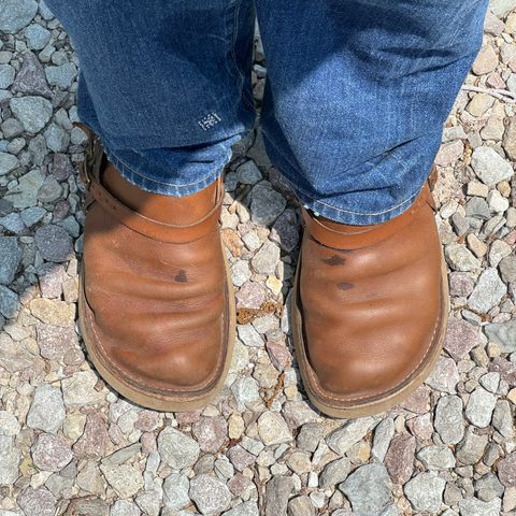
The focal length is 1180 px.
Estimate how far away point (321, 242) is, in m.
0.860
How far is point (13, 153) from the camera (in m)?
0.980
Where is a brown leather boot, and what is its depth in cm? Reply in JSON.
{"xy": [155, 288], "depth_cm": 86.4}
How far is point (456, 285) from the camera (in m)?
0.936
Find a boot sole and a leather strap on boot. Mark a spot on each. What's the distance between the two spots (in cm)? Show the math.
Boot sole: pixel (392, 392), depth ≈ 87.3 cm
Leather strap on boot: pixel (130, 214), depth ≈ 84.8 cm
Offset across the image ≈ 23.3 cm
Depth offset = 87.3 − 84.8 = 2.5 cm
Distance = √(offset across the image² + depth offset²) = √(23.3² + 2.5²) = 23.4 cm
